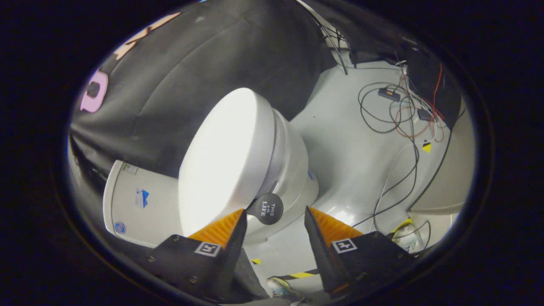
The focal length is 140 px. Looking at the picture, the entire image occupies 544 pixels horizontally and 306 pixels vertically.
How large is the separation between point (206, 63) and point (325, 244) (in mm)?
703

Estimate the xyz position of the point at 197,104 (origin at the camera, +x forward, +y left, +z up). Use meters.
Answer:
(0.525, 0.361, 0.288)

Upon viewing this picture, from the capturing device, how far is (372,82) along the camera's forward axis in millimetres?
582

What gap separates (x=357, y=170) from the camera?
48.0 centimetres

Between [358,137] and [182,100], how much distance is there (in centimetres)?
81.0

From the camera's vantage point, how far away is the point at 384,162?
0.41 metres

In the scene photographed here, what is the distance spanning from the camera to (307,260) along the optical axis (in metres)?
0.39

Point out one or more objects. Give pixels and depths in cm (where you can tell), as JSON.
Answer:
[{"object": "floor", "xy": [352, 153], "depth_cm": 52.2}, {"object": "round black handle knob", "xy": [268, 208]}, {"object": "tank", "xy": [136, 204]}, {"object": "white toilet lid", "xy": [225, 157]}]

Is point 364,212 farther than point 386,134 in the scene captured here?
No

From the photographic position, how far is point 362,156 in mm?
488

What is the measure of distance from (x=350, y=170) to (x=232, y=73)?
2.264 ft

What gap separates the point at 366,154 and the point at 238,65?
2.287 ft

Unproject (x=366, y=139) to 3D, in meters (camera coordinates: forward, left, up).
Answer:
(0.507, -0.391, 0.095)

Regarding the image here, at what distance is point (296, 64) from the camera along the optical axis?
22.60 inches

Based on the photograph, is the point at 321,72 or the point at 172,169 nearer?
the point at 172,169

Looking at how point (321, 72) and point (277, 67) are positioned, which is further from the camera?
point (321, 72)

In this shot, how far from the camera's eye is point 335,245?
2.50 inches

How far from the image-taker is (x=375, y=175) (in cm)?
42.1
